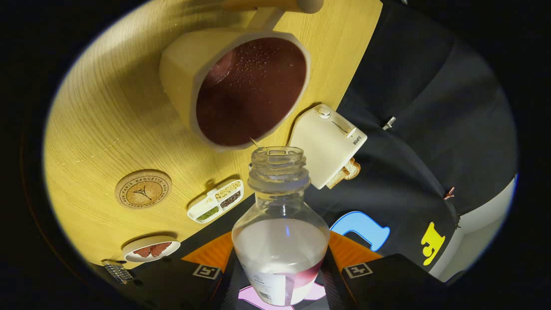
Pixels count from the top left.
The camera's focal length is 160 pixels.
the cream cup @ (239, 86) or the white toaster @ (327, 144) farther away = white toaster
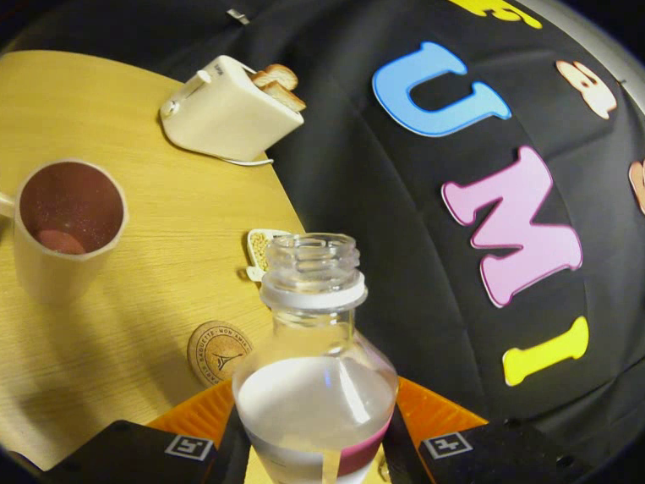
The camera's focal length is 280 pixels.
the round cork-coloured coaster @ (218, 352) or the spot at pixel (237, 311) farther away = spot at pixel (237, 311)
